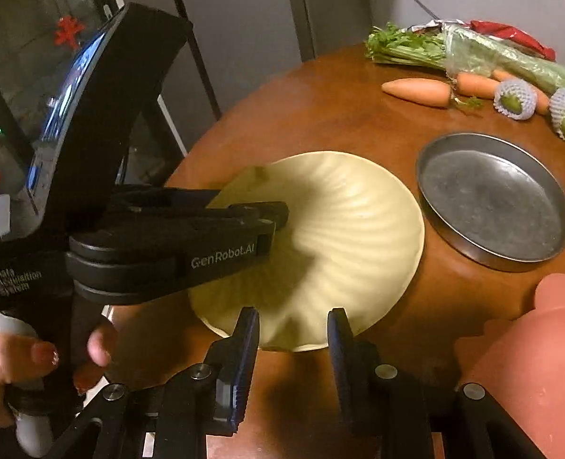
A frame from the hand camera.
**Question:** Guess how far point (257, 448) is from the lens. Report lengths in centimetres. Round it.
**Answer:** 12 centimetres

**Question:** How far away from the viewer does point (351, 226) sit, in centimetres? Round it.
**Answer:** 19 centimetres

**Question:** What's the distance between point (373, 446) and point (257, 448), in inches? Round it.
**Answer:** 2 inches

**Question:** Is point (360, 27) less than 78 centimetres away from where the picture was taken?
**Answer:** No

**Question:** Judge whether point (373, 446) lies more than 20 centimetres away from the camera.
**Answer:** No

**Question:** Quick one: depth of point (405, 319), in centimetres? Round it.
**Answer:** 15 centimetres

